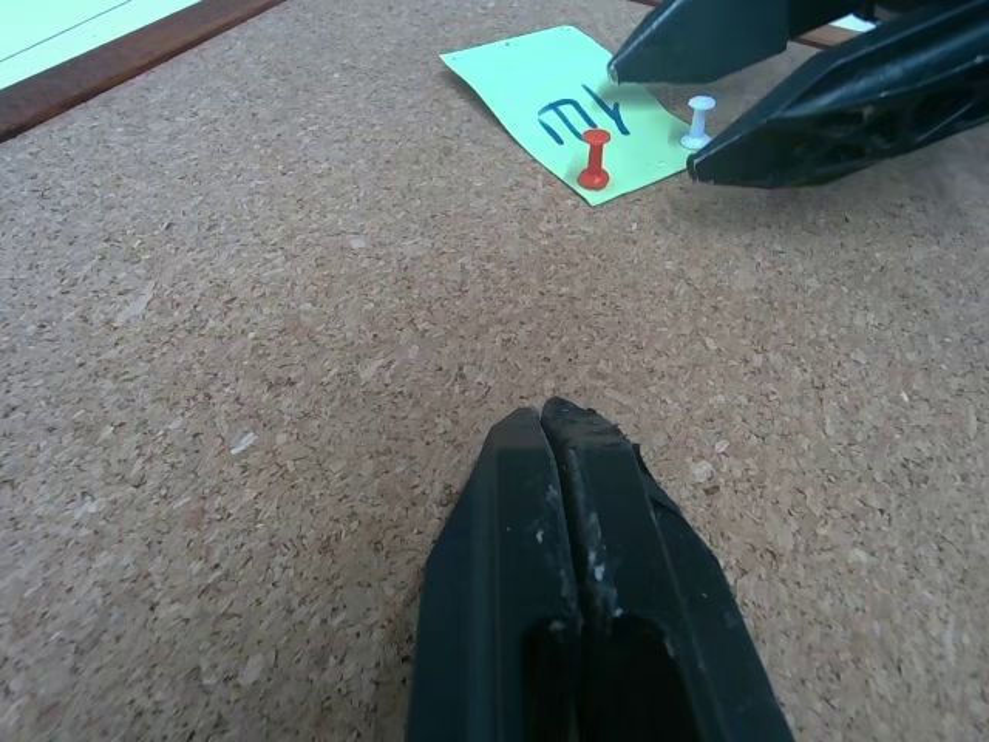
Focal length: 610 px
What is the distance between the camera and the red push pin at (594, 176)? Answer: Depth: 15 centimeters.
